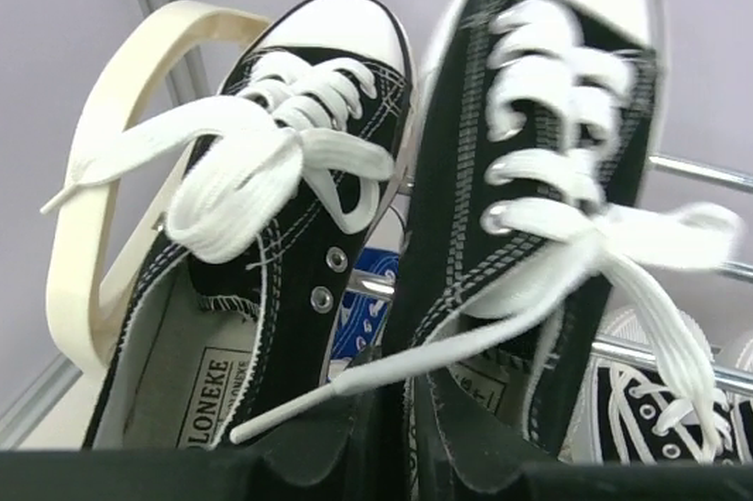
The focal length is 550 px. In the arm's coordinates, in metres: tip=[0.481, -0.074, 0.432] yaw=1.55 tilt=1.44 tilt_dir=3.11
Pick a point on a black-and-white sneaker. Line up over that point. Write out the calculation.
Black-and-white sneaker: at (235, 306)
Going straight down, the gripper lands at: (397, 358)
Offset right in the image ~ -0.051 m
Offset up in the image ~ 0.026 m
Image right, in the arm's axes = (cos(yaw), sin(yaw)) = (cos(1.55), sin(1.55)) = (0.021, 1.000)
Image up, in the arm's axes = (-sin(yaw), cos(yaw)) = (-1.000, 0.021)
Move = offset right * image right + offset up * image up = -0.051 * (0.021, 1.000) + 0.026 * (-1.000, 0.021) = (-0.027, -0.050) m
Target = tip + move = (0.481, -0.074) + (-0.027, -0.050) = (0.454, -0.124) m
Distance to move = sqrt((-0.027)**2 + (-0.050)**2) = 0.057 m
Already lined up (within 0.02 m)? 0.057 >= 0.02, so no
